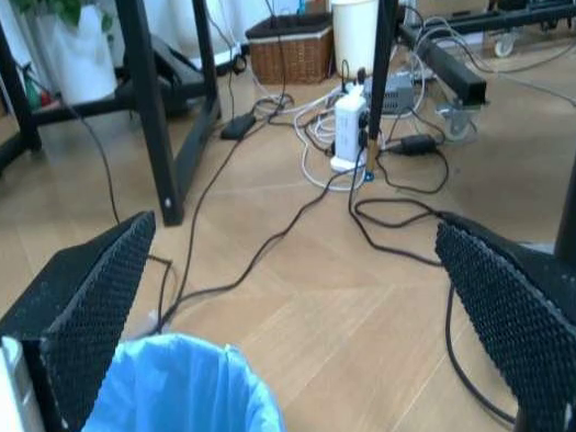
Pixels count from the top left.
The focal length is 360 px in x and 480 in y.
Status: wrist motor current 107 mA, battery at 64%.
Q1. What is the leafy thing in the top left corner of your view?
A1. A potted plant

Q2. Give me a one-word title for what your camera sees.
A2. Cables

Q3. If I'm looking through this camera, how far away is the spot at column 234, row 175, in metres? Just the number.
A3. 1.160

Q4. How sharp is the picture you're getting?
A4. It's a little soft and grainy, with fine details blurred.

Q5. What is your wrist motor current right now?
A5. My wrist motor current is 107 mA.

